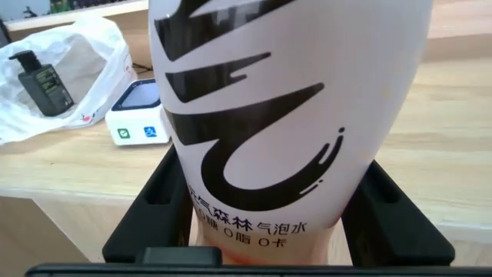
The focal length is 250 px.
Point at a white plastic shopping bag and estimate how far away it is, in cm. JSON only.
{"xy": [82, 47], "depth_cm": 61.9}
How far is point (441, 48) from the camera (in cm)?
51.2
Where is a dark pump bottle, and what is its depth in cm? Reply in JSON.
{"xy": [40, 80], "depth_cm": 53.6}
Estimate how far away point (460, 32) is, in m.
0.538
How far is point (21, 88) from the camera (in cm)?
58.1
